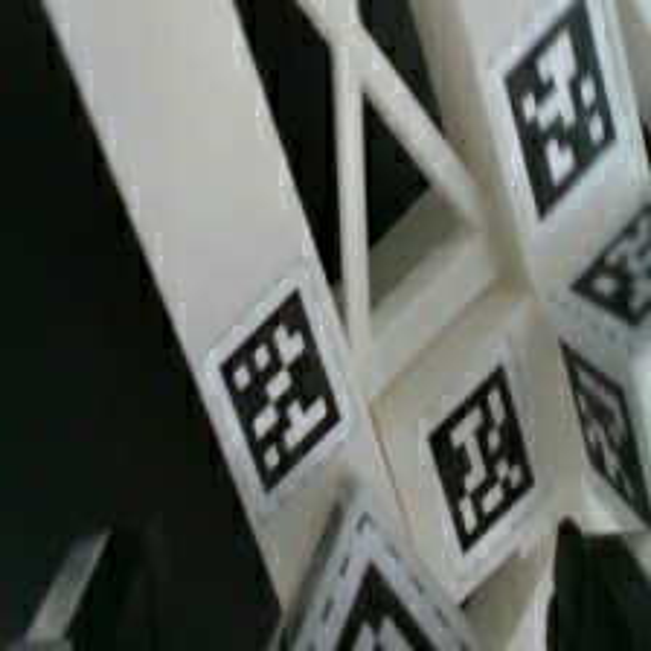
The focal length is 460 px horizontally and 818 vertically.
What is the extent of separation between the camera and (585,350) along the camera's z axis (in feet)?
0.323

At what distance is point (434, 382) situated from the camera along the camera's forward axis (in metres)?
0.111

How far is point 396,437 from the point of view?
0.109 meters

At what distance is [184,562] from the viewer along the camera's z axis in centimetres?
21.9

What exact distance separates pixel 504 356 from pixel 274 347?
0.179 ft

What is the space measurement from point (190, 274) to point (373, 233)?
0.118m

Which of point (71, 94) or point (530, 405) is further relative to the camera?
point (71, 94)

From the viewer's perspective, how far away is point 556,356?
11.1 cm

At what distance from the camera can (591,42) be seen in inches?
4.12

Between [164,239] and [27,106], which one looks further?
[27,106]

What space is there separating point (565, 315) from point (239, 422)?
2.93 inches

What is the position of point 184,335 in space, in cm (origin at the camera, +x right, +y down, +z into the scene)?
(-3.2, 0.2, 10.0)

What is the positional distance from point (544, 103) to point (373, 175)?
10.1 centimetres

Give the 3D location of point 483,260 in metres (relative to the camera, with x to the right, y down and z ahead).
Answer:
(0.039, -0.009, 0.115)

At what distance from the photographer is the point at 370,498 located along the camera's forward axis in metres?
0.075

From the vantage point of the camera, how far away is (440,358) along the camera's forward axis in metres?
0.113

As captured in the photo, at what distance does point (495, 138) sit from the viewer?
0.106 metres

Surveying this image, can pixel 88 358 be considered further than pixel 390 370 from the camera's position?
Yes

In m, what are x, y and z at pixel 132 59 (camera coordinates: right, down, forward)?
(-0.040, -0.029, 0.092)

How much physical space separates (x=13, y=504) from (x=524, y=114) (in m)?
0.223
